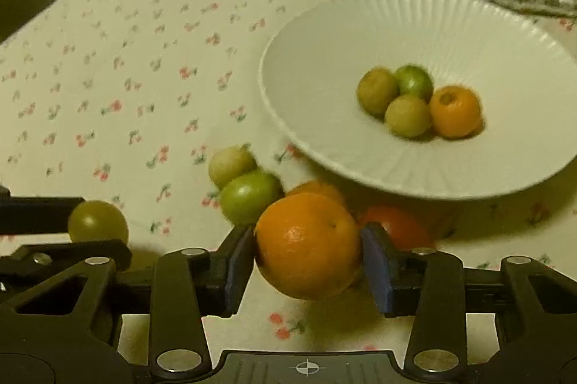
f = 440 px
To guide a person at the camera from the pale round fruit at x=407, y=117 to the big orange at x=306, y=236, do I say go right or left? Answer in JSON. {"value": "left"}
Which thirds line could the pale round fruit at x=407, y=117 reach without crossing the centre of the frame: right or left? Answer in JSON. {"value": "right"}
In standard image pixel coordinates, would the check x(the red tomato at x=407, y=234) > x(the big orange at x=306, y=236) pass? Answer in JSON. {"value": "yes"}
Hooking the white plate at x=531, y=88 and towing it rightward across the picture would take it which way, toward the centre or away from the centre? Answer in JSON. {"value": "away from the centre"}
